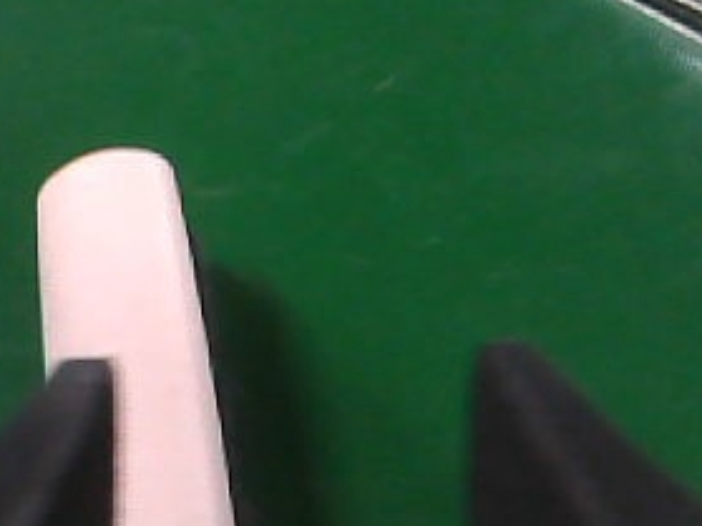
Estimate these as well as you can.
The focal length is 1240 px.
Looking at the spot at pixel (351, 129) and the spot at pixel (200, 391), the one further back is the spot at pixel (351, 129).
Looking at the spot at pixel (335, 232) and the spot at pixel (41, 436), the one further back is the spot at pixel (335, 232).
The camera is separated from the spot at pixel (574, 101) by 40.6 cm.
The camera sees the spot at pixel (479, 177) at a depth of 39.0 cm.
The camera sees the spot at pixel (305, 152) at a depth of 40.4 cm.
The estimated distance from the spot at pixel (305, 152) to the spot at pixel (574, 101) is 8.9 cm.
